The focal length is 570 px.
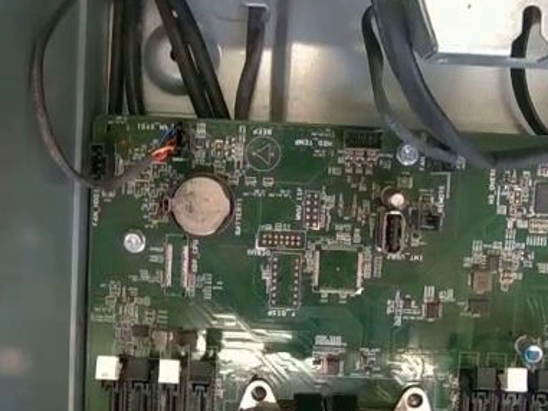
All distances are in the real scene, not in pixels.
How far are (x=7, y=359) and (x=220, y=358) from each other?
0.241 feet

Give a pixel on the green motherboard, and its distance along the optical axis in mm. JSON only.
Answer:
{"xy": [341, 265], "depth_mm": 202}

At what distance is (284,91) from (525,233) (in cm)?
10.2

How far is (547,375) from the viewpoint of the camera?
18.3 centimetres

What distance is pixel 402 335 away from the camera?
0.203 metres

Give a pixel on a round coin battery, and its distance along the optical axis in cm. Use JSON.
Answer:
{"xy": [199, 204], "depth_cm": 19.6}

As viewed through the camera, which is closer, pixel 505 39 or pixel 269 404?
pixel 505 39

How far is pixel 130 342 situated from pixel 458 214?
125 millimetres

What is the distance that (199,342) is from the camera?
205 mm

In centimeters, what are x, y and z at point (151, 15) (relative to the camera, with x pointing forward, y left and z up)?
(21.3, 4.6, 7.1)

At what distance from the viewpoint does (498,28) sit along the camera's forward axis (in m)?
0.115

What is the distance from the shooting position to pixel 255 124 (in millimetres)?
200

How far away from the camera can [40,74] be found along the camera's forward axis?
159 mm

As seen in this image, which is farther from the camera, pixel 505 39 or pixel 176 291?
pixel 176 291

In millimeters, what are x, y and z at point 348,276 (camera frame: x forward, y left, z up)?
(202, -27, -25)

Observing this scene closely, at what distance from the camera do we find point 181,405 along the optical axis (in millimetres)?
203

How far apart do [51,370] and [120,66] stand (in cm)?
10.9

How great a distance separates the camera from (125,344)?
20.6 centimetres
